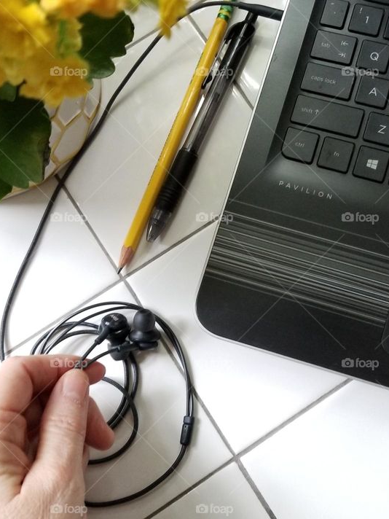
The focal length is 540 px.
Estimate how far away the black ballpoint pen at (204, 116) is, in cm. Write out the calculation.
Edges: (250, 12), (151, 242)
Actual size across the line of sight: about 22.7 cm
Size in the image = sqrt((250 - 151)^2 + (242 - 12)^2) = 250 px
Depth = focal length * actual size / size in the image = 540 * 22.7 / 250 = 49.0 cm
